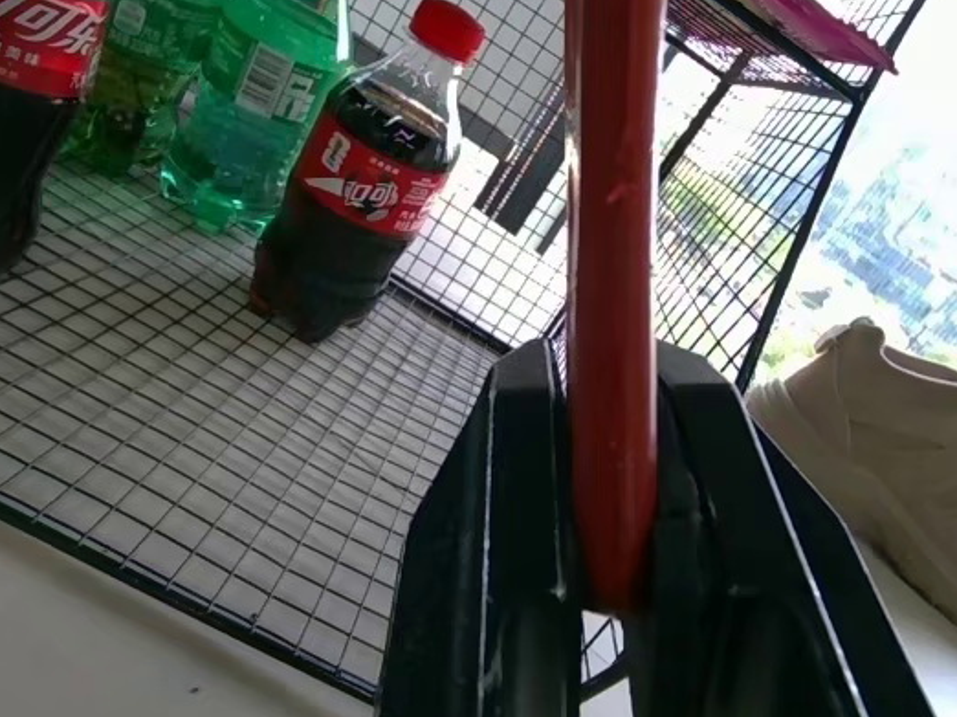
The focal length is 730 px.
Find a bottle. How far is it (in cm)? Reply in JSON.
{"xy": [376, 162], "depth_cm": 28.7}
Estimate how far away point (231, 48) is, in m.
0.32
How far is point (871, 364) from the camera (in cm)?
45.0
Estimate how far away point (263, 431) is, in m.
0.26
